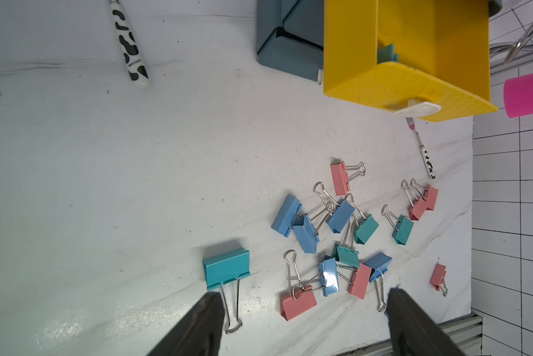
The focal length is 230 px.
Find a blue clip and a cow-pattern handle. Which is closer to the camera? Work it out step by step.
Blue clip: at (288, 213), depth: about 33.1 cm
Cow-pattern handle: at (135, 63), depth: about 23.8 cm
Comparison: 23.8 < 33.1
Closer to the camera: cow-pattern handle
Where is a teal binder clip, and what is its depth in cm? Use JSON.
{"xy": [402, 228], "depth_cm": 46.8}
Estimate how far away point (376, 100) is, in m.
0.209
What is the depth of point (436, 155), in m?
0.585
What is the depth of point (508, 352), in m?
0.619
